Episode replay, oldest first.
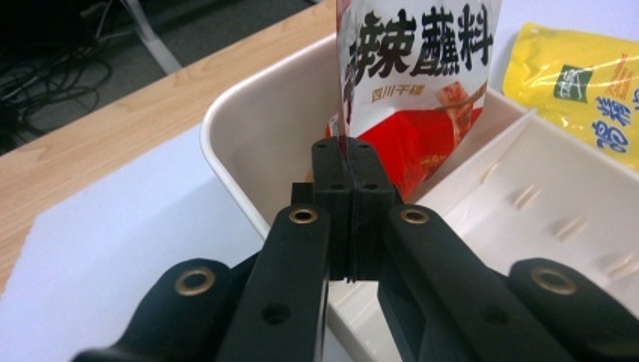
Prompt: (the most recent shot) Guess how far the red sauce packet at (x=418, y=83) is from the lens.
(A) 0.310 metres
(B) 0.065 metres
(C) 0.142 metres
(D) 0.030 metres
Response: (C) 0.142 metres

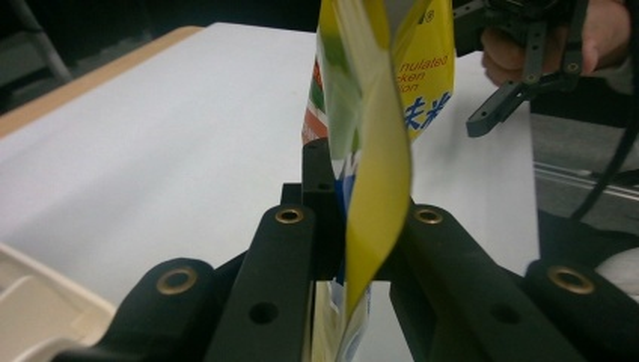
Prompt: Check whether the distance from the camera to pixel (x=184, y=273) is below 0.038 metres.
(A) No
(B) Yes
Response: (A) No

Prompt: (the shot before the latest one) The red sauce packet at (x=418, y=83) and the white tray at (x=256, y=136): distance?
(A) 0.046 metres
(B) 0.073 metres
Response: (B) 0.073 metres

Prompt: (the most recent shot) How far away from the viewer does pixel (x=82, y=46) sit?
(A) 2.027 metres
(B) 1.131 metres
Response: (A) 2.027 metres

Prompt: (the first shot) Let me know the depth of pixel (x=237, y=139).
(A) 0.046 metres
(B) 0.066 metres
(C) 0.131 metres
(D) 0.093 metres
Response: (C) 0.131 metres

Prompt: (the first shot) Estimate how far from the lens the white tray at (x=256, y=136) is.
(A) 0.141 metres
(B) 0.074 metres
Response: (A) 0.141 metres

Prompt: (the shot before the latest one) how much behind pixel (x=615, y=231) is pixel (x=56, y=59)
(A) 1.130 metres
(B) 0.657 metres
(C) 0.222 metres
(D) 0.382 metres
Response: (A) 1.130 metres

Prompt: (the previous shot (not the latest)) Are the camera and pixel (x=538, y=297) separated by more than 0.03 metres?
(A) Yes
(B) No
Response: (A) Yes

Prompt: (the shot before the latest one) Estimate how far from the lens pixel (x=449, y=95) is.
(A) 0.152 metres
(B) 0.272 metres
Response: (A) 0.152 metres

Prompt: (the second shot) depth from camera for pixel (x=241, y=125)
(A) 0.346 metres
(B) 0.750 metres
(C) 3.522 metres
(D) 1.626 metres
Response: (A) 0.346 metres

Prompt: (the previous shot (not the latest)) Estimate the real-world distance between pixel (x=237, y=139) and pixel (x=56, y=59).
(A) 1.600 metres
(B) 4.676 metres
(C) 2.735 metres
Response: (A) 1.600 metres

